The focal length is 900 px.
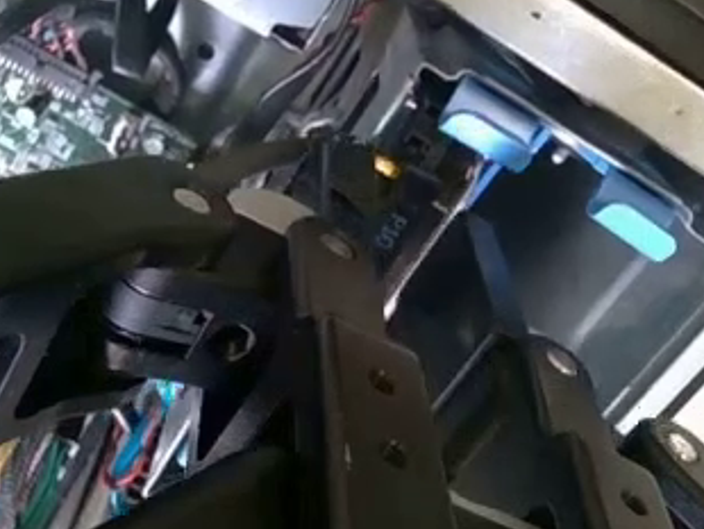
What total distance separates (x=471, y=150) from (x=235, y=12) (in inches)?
2.88

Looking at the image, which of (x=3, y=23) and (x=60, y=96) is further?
(x=60, y=96)

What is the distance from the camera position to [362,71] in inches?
7.55

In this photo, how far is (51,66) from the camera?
283 mm

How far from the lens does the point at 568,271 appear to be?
0.224m

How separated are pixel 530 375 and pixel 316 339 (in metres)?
0.033

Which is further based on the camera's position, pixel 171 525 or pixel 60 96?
pixel 60 96

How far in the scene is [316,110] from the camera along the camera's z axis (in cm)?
20.2

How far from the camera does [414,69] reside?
0.155 meters

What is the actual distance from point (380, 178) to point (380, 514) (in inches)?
3.28

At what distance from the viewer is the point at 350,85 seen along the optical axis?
0.193m

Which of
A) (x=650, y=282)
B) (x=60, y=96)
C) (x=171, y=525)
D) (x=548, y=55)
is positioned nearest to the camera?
(x=171, y=525)

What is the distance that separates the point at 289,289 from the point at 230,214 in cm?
1.4

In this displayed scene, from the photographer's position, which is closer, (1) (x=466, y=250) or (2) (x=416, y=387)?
(2) (x=416, y=387)

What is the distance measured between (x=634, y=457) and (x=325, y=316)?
0.147ft

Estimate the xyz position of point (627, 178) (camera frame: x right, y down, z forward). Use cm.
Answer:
(5.0, -1.6, 16.2)

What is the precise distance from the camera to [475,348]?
12.6 centimetres

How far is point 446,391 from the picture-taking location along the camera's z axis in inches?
4.99

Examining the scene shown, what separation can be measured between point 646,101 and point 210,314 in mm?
78

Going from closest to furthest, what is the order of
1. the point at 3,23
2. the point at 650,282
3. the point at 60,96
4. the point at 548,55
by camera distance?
1. the point at 548,55
2. the point at 650,282
3. the point at 3,23
4. the point at 60,96

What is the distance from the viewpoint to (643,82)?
138 mm

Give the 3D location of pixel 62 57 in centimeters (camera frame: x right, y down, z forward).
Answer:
(-9.1, -6.5, 28.2)

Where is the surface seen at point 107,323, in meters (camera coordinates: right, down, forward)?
(-0.027, 0.007, 0.101)
